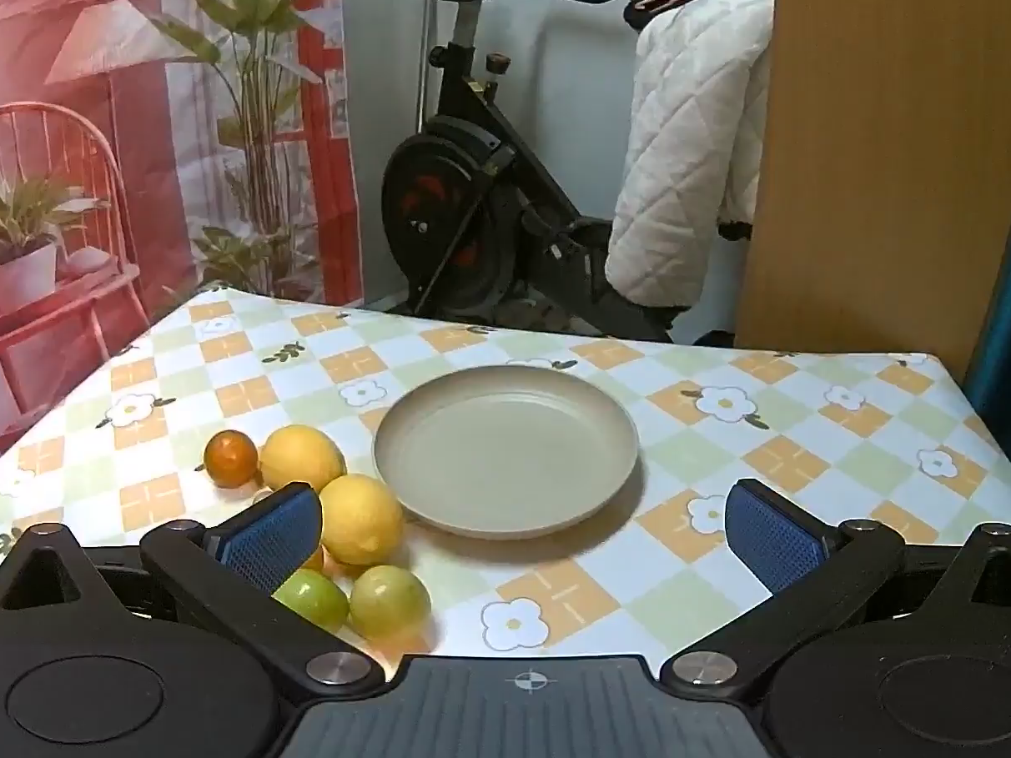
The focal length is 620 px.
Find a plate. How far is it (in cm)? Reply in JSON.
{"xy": [507, 451], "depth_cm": 47.5}
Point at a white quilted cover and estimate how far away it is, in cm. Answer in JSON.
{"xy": [701, 60], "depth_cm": 79.2}
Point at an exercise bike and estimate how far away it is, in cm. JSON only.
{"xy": [479, 222], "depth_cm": 142.6}
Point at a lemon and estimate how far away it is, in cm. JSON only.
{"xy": [299, 451], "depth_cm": 40.5}
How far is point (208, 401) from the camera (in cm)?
53.4
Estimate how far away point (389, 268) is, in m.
1.768
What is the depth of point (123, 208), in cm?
90.2
